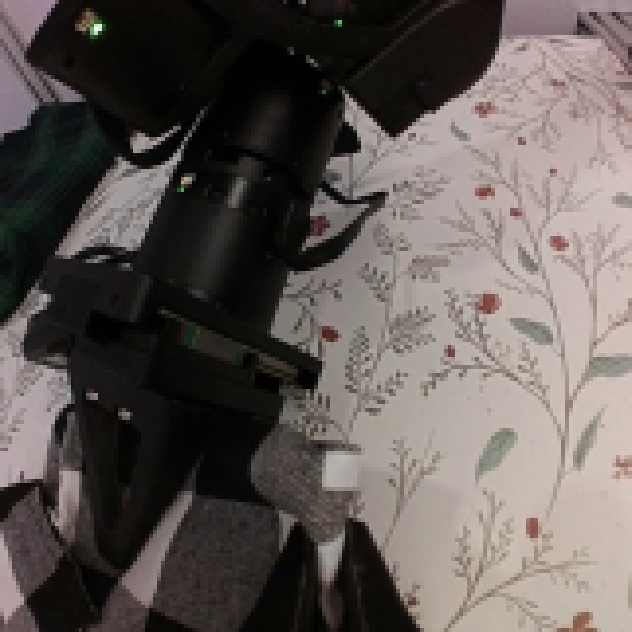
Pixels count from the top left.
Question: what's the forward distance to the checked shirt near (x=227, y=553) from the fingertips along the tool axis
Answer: 0.9 cm

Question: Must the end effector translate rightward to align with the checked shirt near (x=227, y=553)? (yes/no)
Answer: no

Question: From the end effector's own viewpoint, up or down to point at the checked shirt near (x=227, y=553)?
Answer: down

